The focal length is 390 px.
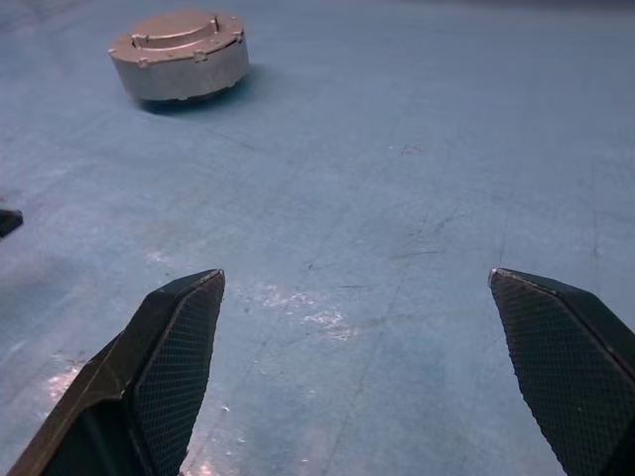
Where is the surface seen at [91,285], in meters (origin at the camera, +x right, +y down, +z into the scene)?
(-0.112, 0.023, 0.196)

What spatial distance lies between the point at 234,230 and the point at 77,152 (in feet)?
0.538

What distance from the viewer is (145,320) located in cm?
7.2

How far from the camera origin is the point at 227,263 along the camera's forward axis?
0.203m

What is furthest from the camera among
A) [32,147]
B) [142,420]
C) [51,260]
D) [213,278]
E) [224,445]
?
[32,147]

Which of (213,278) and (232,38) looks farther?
(232,38)

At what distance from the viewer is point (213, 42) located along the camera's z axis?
30.8 centimetres

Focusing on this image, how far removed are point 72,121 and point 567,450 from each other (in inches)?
15.22

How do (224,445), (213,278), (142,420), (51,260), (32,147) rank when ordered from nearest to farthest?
(142,420) → (213,278) → (224,445) → (51,260) → (32,147)

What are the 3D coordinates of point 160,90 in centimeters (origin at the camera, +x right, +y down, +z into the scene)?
(-12.2, -11.8, 30.9)

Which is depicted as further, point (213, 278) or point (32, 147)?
point (32, 147)

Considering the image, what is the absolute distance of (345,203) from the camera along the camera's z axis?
23.4 cm

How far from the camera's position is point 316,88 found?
352 millimetres

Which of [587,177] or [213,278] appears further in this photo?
[587,177]

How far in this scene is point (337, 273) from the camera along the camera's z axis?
194 mm

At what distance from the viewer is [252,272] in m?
0.198

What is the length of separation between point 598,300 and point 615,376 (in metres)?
0.018

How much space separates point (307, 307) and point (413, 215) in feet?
0.282

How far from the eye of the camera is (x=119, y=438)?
5.9 cm

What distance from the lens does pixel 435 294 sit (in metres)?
0.182

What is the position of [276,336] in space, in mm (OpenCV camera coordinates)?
(-17, 42, 170)

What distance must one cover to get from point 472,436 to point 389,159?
0.587 feet
